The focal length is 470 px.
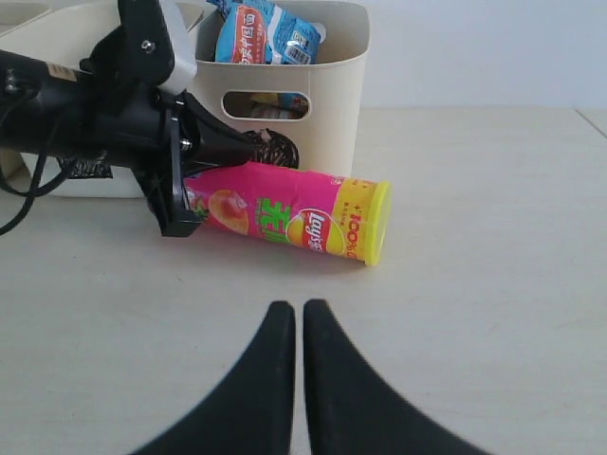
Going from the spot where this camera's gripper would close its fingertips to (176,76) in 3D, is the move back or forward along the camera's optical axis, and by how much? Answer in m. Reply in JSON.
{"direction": "forward", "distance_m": 0.163}

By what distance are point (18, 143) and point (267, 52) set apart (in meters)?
0.274

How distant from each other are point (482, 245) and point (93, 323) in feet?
1.072

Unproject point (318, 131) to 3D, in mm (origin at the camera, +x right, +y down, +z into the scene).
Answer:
(15, -69, 423)

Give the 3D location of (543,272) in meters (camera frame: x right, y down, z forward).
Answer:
(0.200, 0.054, 0.390)

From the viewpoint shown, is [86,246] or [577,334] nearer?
[577,334]

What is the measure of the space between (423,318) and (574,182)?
0.273 m

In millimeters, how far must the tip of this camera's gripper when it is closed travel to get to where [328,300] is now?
251

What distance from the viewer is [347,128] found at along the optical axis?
1.450 feet

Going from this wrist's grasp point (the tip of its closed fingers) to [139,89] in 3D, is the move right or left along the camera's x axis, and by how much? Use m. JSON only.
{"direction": "left", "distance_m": 0.101}

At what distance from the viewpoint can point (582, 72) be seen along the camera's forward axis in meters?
0.626

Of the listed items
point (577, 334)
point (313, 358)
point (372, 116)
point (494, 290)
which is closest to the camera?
point (313, 358)

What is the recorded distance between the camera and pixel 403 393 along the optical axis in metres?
0.300

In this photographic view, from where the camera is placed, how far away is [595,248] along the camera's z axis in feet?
1.358

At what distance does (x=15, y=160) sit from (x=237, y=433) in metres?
0.550

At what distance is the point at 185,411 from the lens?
0.292 m

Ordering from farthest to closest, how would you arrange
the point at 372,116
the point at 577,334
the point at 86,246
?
1. the point at 372,116
2. the point at 86,246
3. the point at 577,334

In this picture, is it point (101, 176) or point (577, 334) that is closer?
point (577, 334)

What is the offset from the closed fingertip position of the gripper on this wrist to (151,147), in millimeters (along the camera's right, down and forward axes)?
(-99, -72, 190)

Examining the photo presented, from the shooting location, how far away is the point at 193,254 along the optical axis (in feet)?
1.354

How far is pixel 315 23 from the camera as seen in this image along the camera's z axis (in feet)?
1.931

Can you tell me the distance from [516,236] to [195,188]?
0.291 meters

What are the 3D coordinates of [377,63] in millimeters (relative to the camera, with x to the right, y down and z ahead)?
(100, -194, 629)

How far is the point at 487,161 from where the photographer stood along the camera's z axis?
541mm

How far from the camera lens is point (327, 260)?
1.330ft

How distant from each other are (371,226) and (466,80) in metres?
0.378

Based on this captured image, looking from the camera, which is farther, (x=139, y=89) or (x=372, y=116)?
(x=372, y=116)
